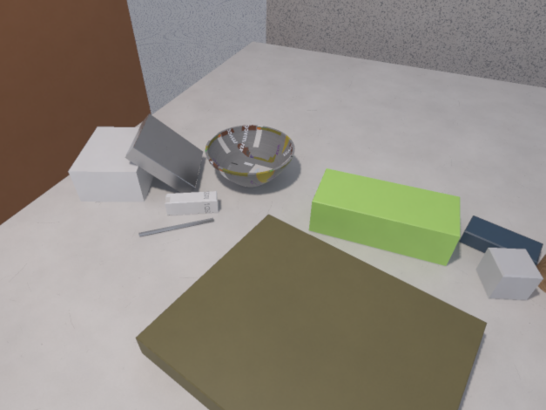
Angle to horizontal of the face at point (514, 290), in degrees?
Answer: Approx. 90°.
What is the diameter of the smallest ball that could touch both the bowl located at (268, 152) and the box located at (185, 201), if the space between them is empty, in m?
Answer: Approx. 0.018 metres.
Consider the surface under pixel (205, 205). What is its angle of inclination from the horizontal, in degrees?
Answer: Approx. 88°.
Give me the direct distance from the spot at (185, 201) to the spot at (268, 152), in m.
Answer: Approx. 0.125 metres.
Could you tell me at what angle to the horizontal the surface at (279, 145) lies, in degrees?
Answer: Approx. 58°.
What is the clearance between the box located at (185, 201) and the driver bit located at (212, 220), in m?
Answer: Approx. 0.010 metres.
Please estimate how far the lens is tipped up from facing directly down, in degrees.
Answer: Approx. 49°.
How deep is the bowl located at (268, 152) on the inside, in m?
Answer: Approx. 0.030 metres.
